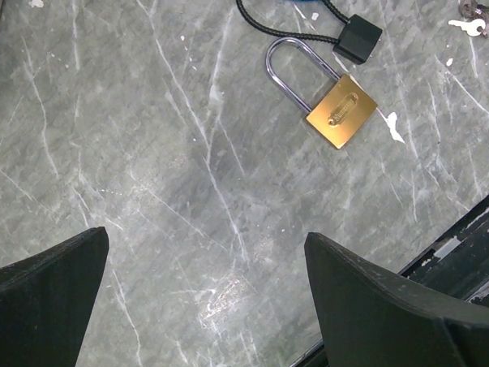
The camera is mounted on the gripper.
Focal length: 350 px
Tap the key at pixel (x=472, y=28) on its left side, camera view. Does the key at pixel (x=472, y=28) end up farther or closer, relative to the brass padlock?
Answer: Farther
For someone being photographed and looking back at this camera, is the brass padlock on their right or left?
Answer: Left
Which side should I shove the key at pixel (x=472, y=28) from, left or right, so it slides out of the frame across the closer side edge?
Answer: Left
